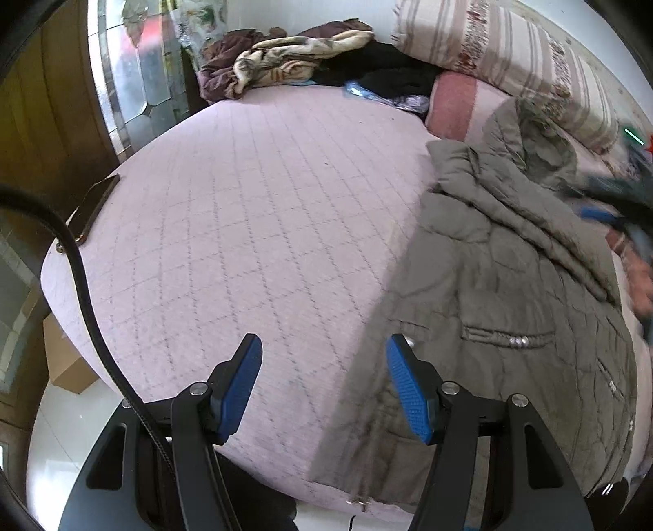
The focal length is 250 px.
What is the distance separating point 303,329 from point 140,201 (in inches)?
12.80

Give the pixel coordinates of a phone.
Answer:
[96, 206]

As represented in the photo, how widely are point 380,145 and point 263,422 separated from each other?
0.47 meters

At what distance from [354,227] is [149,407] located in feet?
0.86

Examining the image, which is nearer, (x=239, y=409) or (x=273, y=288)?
(x=239, y=409)

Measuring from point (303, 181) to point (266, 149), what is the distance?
120mm

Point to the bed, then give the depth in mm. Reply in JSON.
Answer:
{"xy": [253, 229], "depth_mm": 275}

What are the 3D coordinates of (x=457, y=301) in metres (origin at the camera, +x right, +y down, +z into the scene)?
(0.123, 0.026, 0.207)

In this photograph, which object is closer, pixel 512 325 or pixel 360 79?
pixel 512 325

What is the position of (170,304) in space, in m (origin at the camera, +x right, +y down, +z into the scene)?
(-0.154, 0.031, 0.215)

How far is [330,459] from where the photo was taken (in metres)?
0.13

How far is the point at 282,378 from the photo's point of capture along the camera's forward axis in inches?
7.31

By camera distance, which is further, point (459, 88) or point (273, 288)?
point (459, 88)

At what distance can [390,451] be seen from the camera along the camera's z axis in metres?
0.13

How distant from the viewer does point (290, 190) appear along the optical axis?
1.061ft

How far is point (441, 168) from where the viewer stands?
32.3 cm

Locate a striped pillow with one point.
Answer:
[506,53]

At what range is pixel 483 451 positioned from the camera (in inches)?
4.93

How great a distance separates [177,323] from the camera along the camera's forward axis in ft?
0.67

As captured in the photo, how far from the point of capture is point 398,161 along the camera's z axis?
1.313 ft
